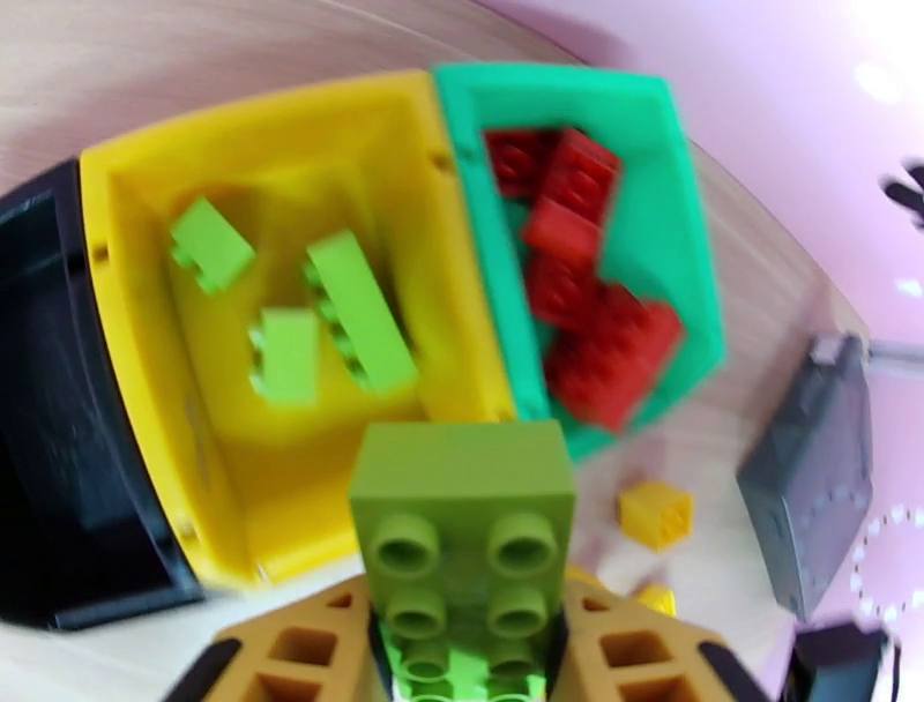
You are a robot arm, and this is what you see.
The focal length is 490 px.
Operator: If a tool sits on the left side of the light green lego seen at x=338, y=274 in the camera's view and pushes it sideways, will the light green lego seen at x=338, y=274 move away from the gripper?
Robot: No.
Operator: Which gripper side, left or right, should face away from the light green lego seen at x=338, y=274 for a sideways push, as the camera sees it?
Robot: Right.
